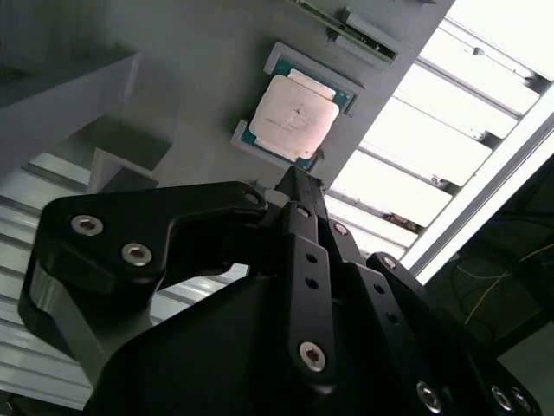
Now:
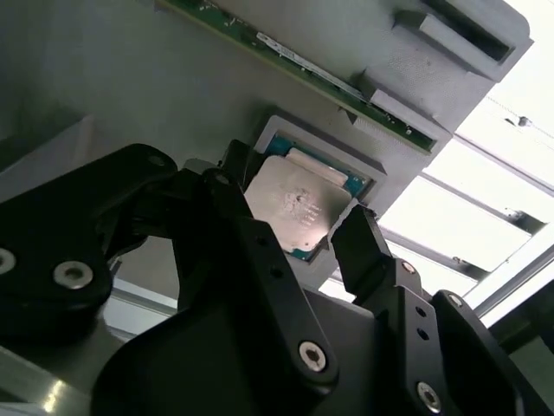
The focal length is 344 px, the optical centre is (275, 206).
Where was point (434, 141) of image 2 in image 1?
[398, 53]
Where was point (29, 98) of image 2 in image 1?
[95, 40]
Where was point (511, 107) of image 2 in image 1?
[463, 36]
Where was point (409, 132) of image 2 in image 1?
[378, 48]
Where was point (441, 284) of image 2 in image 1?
[422, 200]
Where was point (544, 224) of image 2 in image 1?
[501, 140]
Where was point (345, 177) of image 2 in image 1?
[334, 92]
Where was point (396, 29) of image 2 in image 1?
out of view
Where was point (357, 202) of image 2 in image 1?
[343, 115]
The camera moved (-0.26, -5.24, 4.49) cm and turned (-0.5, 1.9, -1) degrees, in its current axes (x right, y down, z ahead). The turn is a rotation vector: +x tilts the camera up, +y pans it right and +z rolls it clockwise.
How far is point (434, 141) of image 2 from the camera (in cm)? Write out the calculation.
In image 1: (398, 53)
Lens distortion: small
With the camera's turn undone = (398, 53) rotated by (0.5, -1.9, 1) degrees = (388, 53)
Parallax in y = 53 - 141 = -88 px
Pixels from centre = 53 - 206 = -153 px
Depth = (focal length * move down - pixels from centre * move ahead) / parallax = (344 * (-5.24) - (-153) * 4.49) / (-88) = (-1802.56 - (-686.97)) / (-88) = -1115.59 / (-88) = 12.7 cm
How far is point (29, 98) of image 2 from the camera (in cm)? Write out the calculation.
In image 1: (95, 40)
Lens distortion: small
With the camera's turn undone = (95, 40) rotated by (0.5, -1.9, 1) degrees = (82, 30)
Parallax in y = 30 - 98 = -68 px
Pixels from centre = 30 - 206 = -176 px
Depth = (focal length * move down - pixels from centre * move ahead) / parallax = (344 * (-5.24) - (-176) * 4.49) / (-68) = (-1802.56 - (-790.24)) / (-68) = -1012.32 / (-68) = 14.9 cm
